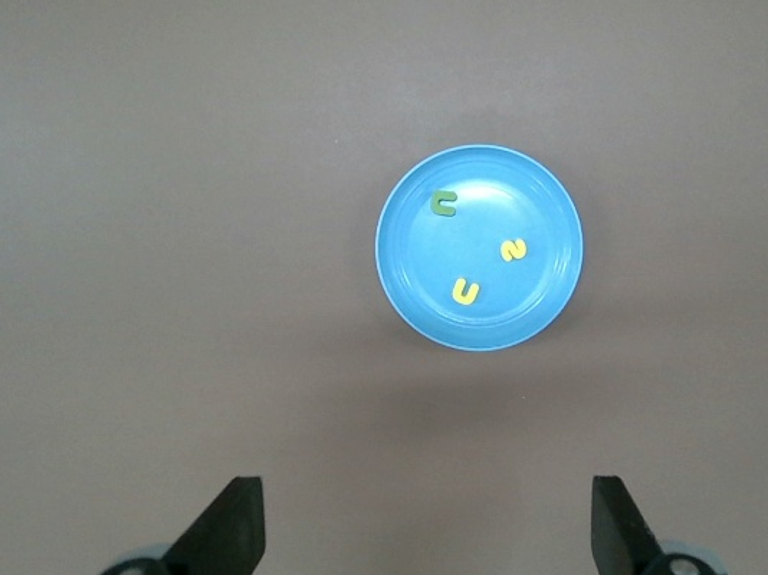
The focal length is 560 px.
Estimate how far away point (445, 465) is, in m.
0.59
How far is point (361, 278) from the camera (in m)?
0.56
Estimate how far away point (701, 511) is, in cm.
59.4
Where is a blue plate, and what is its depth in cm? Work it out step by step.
Pixel: (478, 227)
Edge pixels: (376, 247), (581, 247)
Size in the image = 581 − 376 = 205 px
Physical size ≈ 19.6 cm
Depth = focal length × physical size ÷ size in the image = 560 × 19.6 ÷ 205 = 53.5 cm
